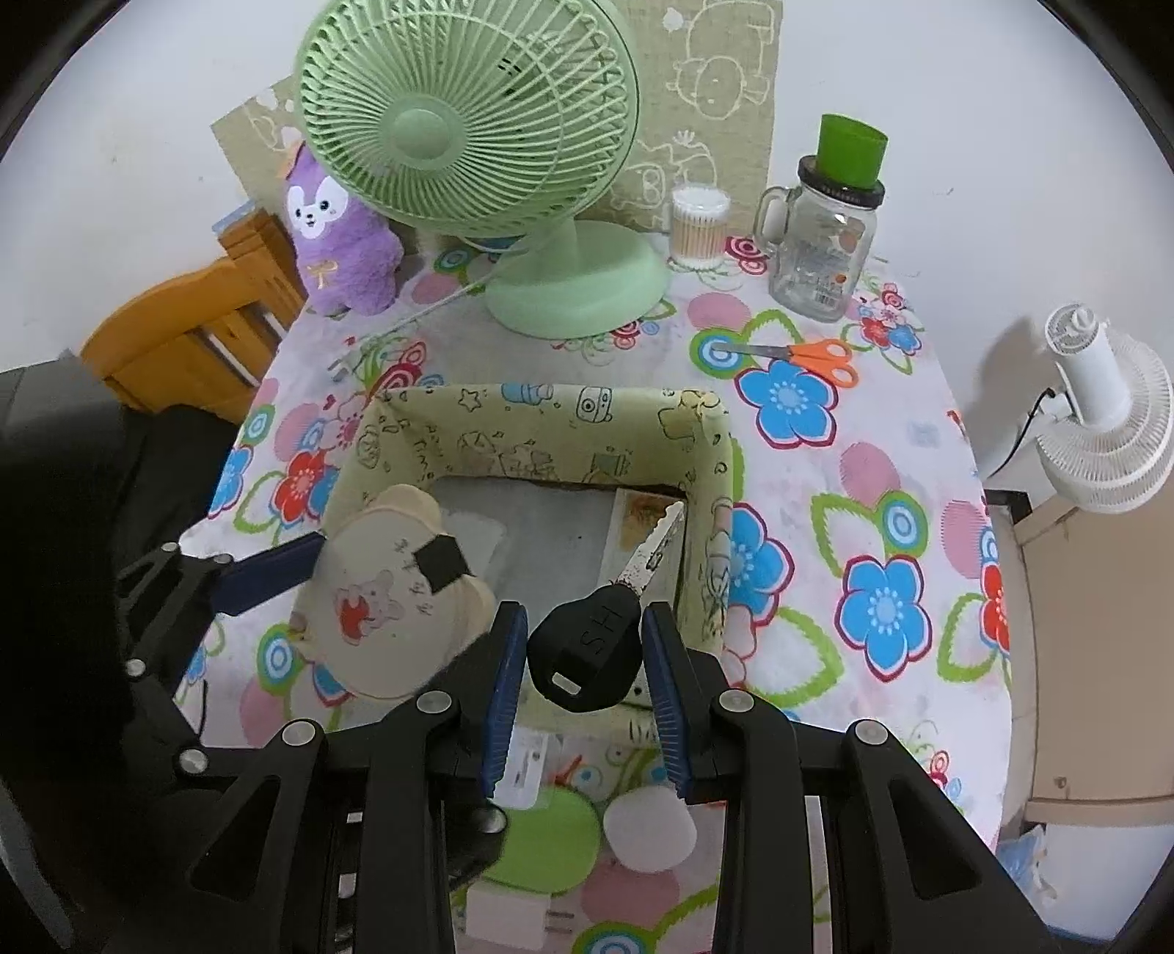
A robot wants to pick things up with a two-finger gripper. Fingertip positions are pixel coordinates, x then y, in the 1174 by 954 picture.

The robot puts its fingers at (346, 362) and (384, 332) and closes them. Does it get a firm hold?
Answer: No

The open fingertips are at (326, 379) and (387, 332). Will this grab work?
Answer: Yes

